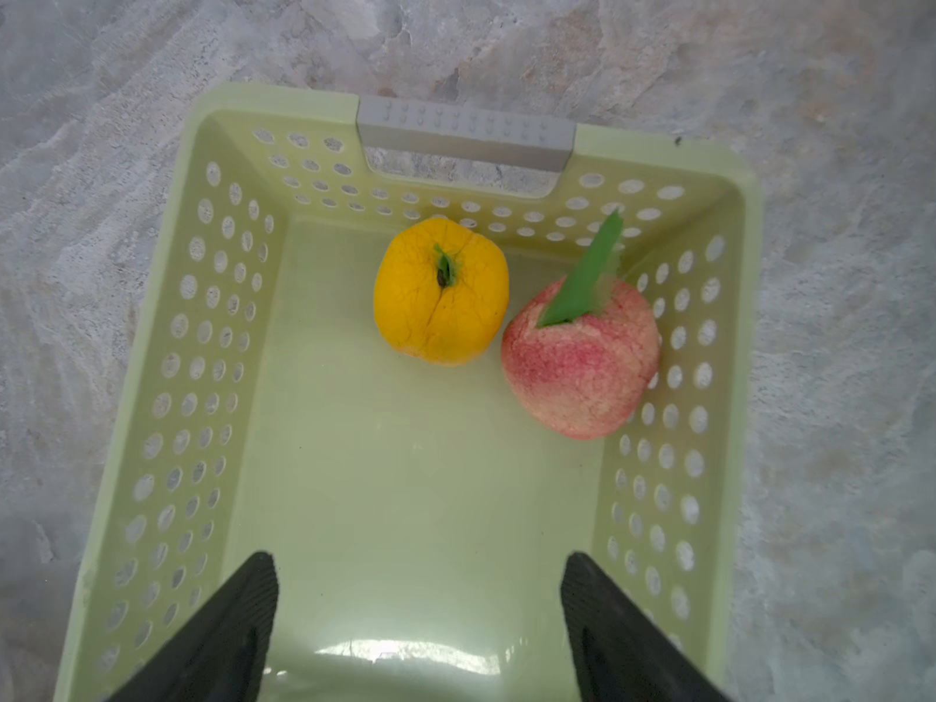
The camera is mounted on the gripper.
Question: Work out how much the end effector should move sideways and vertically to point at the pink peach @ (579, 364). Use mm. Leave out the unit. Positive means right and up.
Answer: [+62, +12]

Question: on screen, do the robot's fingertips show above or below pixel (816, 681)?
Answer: Above.

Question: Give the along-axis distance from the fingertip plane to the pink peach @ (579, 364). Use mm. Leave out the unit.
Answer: 79

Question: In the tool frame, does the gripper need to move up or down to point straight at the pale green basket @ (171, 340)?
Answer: up

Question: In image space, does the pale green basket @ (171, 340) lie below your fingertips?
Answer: Nope.

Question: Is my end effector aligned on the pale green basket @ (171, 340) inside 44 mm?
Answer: Nope.

